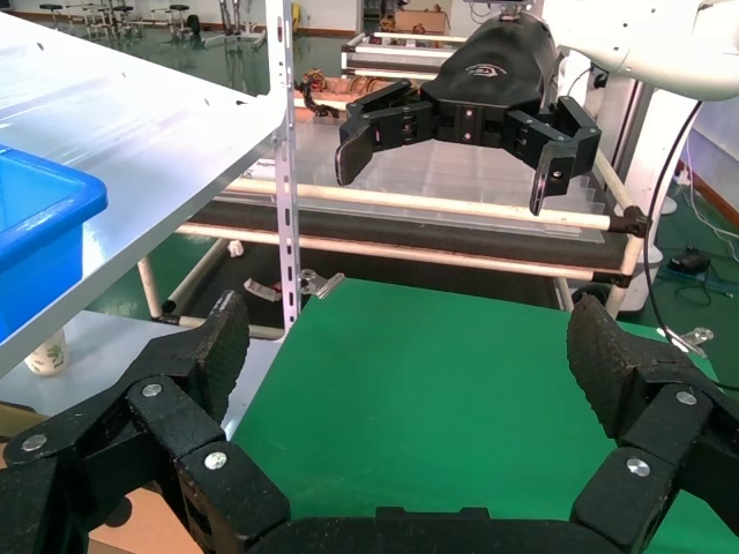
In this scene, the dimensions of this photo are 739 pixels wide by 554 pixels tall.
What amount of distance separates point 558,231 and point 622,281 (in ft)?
0.529

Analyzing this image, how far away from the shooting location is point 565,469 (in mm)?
526

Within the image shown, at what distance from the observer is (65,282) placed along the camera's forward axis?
303 mm

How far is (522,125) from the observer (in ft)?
0.942

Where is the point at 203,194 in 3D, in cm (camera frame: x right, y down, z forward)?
(-14.6, -7.3, 44.8)

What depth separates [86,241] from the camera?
0.360 m

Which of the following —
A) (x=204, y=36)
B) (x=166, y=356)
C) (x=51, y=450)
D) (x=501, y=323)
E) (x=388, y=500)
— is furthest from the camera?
(x=204, y=36)

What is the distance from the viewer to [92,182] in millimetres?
301

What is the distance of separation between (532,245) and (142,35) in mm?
6038

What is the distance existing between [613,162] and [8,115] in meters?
1.885

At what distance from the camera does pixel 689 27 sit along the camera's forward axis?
0.510 metres

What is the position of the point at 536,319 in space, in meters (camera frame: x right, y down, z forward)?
(0.256, 0.065, 0.762)

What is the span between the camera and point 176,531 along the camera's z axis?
1.221ft

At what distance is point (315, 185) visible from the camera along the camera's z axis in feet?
3.734

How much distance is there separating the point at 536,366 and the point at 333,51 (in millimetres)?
5317

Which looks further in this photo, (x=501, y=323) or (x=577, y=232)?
(x=577, y=232)

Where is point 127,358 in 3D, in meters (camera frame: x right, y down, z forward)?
(-0.399, 0.135, 0.836)

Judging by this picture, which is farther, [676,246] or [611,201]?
[676,246]

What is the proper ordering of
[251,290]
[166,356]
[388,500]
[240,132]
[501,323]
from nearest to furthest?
[166,356] < [388,500] < [240,132] < [501,323] < [251,290]

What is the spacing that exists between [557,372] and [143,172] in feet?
1.786

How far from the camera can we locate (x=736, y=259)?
2.680 m

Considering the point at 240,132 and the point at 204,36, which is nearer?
the point at 240,132

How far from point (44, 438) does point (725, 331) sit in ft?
8.686
